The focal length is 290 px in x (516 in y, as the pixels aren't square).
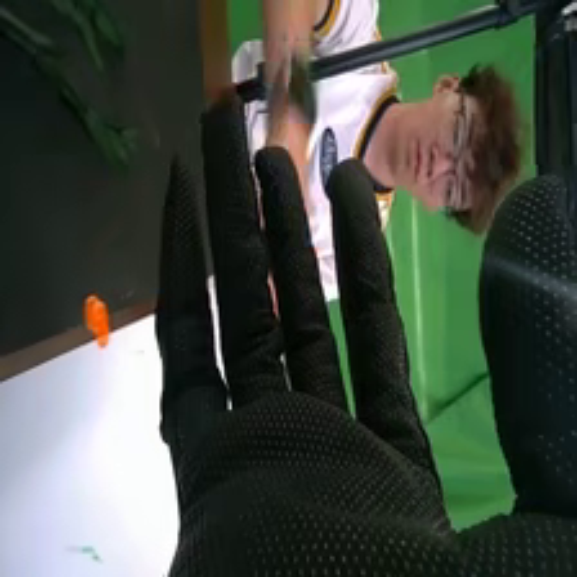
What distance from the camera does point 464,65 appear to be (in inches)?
45.15

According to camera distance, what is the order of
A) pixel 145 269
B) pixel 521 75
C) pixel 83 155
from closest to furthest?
pixel 83 155
pixel 145 269
pixel 521 75

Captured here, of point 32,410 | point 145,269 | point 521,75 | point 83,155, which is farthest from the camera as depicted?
point 521,75

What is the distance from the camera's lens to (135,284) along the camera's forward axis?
0.721 feet

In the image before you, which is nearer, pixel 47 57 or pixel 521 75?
pixel 47 57

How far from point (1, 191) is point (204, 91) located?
0.872ft

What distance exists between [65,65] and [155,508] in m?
0.182

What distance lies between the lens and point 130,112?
226 mm

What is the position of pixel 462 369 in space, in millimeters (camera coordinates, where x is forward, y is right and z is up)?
(1330, 787, -216)

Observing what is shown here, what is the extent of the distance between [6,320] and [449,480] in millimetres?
1550

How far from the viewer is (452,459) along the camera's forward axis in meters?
1.328

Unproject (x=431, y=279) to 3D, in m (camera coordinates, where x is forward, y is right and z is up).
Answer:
(1.324, 0.640, 0.018)

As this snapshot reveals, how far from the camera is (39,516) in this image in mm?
142

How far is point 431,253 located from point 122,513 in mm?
1362

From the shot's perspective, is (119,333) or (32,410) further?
(119,333)

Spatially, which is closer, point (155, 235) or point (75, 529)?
point (75, 529)

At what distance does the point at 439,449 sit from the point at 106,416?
1456 mm

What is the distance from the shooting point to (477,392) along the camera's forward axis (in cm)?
131.8

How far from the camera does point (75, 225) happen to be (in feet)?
0.564

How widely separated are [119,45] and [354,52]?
0.360 m

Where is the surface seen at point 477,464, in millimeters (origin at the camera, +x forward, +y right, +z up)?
(1306, 844, -455)

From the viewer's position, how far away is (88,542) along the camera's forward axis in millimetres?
165

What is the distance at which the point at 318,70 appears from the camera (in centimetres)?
48.5
